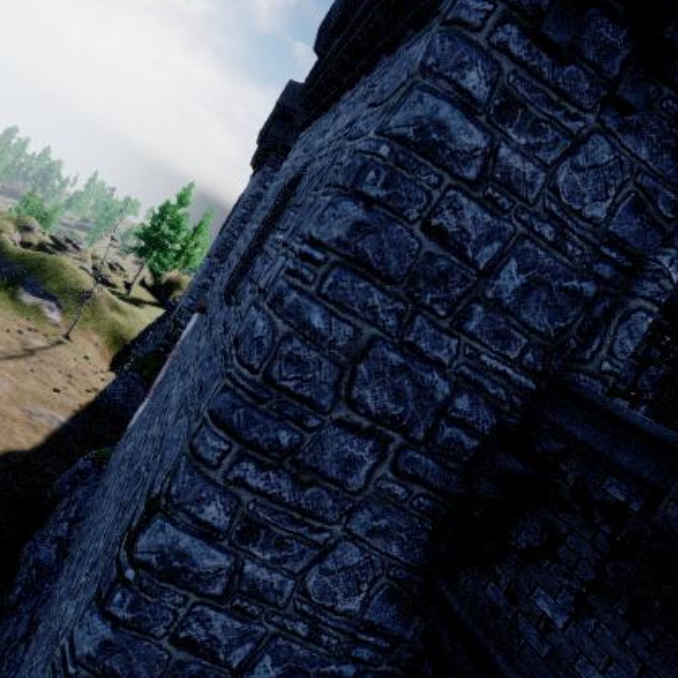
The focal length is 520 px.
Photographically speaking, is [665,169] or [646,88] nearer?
[646,88]

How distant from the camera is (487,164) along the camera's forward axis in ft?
16.8

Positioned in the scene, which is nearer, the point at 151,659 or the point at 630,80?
the point at 630,80

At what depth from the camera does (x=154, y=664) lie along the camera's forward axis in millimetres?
5585

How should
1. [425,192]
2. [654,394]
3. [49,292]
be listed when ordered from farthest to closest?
[49,292] > [654,394] > [425,192]

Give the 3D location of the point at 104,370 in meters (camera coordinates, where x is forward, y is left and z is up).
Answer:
(27.93, 12.91, -1.64)

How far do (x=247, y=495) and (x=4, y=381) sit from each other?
19442 millimetres

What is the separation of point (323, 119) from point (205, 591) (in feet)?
28.0

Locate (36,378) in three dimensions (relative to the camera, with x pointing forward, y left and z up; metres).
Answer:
(22.32, 13.42, -1.69)

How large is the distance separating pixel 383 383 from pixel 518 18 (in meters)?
3.77

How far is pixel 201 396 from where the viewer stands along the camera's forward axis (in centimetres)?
607

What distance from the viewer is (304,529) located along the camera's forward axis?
561 centimetres

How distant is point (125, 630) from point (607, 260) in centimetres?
630

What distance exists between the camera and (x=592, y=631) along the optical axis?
15.3ft

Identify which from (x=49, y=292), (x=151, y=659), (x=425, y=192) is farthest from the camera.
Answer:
(x=49, y=292)

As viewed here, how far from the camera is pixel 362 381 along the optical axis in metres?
5.36

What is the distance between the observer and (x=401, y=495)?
578 cm

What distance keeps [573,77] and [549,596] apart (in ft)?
16.1

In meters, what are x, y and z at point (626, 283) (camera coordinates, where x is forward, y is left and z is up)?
(5.80, -3.08, 0.64)

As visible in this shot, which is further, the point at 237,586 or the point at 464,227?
the point at 237,586

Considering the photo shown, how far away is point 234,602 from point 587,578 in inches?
134

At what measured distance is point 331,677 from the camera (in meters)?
6.13

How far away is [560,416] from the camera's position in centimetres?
552
